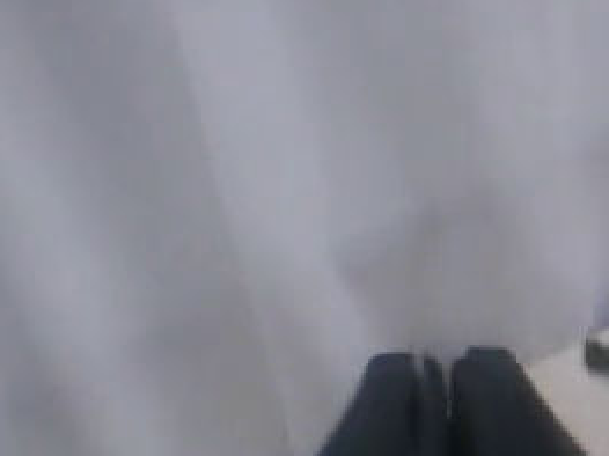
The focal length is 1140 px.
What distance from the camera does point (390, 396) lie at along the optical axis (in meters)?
0.104

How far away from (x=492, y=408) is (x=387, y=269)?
1.668 ft

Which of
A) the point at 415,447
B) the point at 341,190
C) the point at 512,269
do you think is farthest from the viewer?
the point at 512,269

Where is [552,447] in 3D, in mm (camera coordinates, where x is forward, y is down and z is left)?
(92, 18, -20)

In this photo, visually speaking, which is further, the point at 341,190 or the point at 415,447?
the point at 341,190

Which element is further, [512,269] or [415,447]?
[512,269]

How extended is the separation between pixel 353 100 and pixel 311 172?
4.1 centimetres

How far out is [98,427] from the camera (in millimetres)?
584

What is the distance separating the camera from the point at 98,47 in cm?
50.0

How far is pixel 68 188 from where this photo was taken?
52.5cm

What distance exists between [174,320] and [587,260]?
0.243 meters

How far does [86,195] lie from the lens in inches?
20.85

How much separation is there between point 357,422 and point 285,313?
495 mm

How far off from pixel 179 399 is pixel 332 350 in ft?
0.272

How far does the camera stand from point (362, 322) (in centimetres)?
61.6

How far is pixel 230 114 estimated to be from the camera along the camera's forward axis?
1.754 ft

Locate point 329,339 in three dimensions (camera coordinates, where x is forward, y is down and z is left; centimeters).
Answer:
(61.0, 5.9, -1.4)

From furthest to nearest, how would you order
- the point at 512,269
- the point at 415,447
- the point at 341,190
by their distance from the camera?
1. the point at 512,269
2. the point at 341,190
3. the point at 415,447

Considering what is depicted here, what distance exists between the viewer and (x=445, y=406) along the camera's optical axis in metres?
0.102

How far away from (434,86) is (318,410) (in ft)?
0.622

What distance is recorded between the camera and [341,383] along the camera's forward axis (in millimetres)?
625

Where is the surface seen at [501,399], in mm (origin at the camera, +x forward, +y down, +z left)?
(102, 15, -18)

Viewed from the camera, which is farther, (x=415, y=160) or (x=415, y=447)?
(x=415, y=160)
